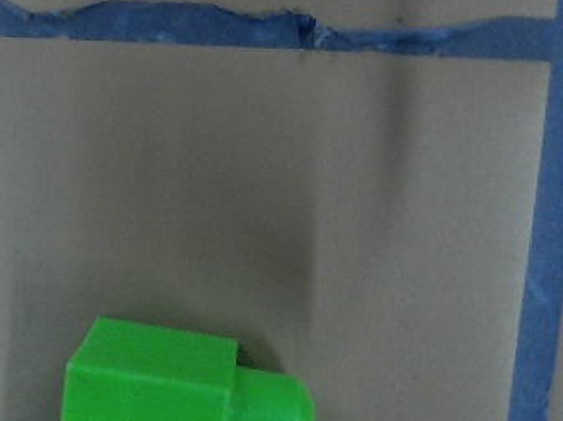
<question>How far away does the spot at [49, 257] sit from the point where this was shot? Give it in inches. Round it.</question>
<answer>8 inches</answer>
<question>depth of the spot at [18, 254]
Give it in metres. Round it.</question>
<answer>0.19 metres</answer>
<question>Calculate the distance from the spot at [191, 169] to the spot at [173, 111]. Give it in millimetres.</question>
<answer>15 millimetres</answer>
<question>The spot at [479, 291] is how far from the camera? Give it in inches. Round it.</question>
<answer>8 inches</answer>
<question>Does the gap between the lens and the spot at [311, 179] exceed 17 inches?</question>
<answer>no</answer>
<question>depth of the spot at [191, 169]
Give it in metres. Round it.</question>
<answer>0.19 metres</answer>
